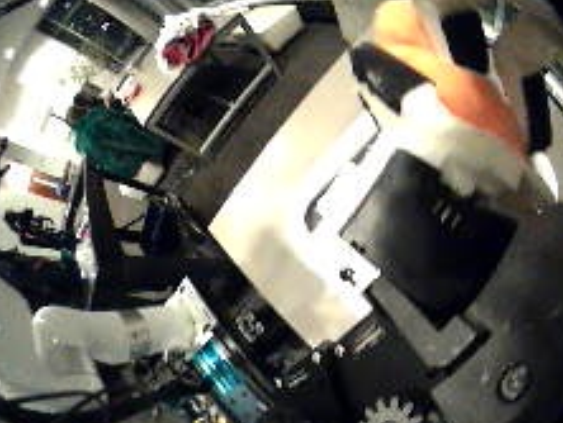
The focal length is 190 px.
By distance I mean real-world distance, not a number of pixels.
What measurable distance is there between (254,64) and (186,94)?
984 mm

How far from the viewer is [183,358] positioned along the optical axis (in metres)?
0.359

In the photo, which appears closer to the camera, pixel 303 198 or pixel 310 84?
pixel 303 198

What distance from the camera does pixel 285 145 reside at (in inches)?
17.62

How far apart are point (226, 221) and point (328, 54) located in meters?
1.709

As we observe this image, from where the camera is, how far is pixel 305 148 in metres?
0.424

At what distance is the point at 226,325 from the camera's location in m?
0.359

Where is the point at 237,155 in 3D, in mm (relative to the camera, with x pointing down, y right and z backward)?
(-437, -343, -1435)

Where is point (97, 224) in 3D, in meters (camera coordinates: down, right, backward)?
(0.040, -0.606, -0.466)

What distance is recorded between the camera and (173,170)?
5.707 ft

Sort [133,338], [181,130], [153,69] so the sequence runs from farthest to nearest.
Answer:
[181,130], [153,69], [133,338]

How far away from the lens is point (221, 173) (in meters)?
1.460

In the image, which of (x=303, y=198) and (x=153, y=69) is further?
(x=153, y=69)

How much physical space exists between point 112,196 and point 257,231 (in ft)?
9.487

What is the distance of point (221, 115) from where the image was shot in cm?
160.7

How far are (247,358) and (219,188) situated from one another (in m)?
1.281

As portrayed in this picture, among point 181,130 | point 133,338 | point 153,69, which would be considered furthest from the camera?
point 181,130

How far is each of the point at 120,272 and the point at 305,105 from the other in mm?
680

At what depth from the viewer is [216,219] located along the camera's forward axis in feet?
1.592

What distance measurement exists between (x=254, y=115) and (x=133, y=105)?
1.029 m

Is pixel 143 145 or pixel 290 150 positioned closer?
pixel 290 150

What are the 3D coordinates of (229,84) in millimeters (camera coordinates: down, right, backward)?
(-1274, -506, -1657)

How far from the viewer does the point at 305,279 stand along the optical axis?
36.1 cm
